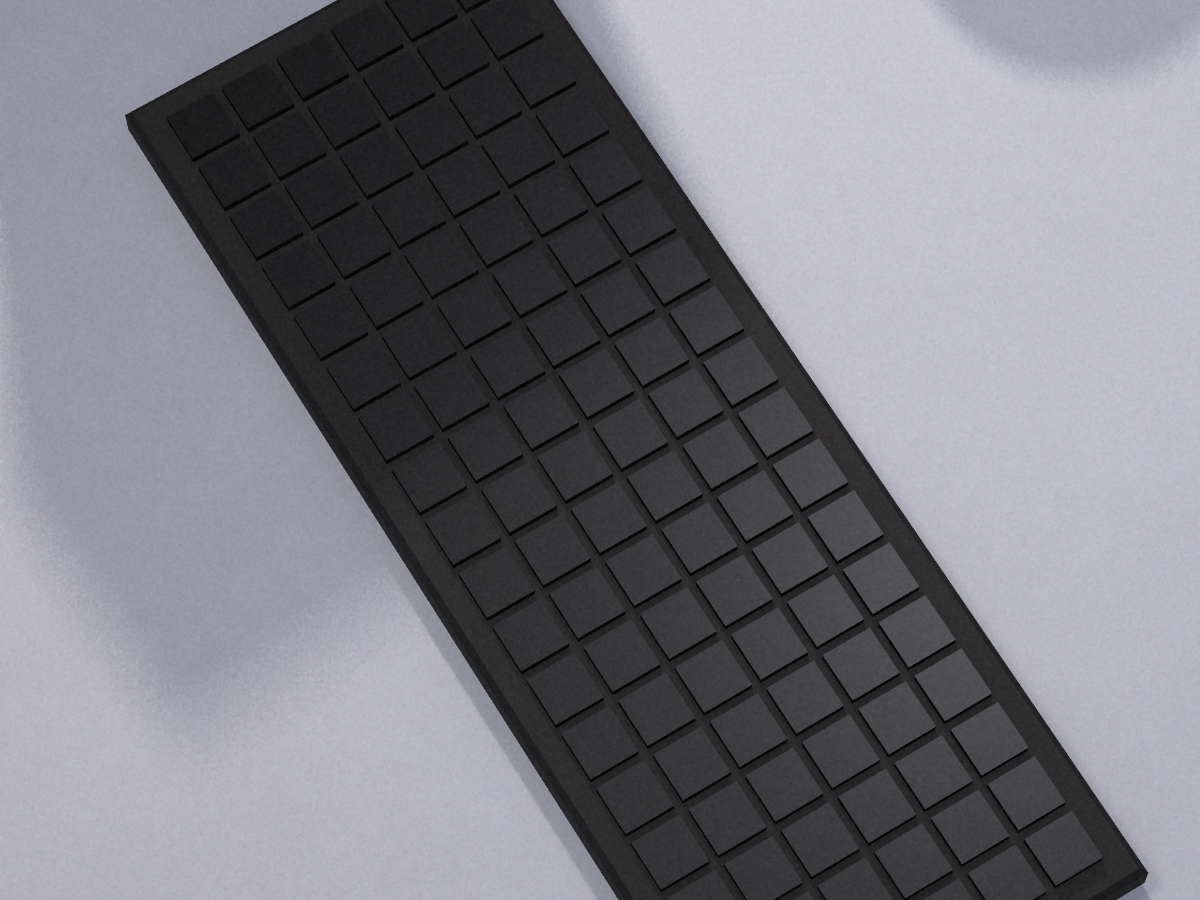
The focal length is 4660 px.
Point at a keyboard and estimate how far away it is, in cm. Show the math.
Location: (615, 470)
Edge pixels: (446, 627), (810, 379)
Span in pixels = sqrt((810 - 446)^2 + (627 - 379)^2) = 440 px
Physical span ≈ 13.1 cm
Depth = focal length * physical span / span in pixels = 4660 * 13.1 / 440 = 138.7 cm
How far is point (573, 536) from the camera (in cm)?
134.7
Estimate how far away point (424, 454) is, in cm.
135.6
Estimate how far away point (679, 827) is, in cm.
131.4
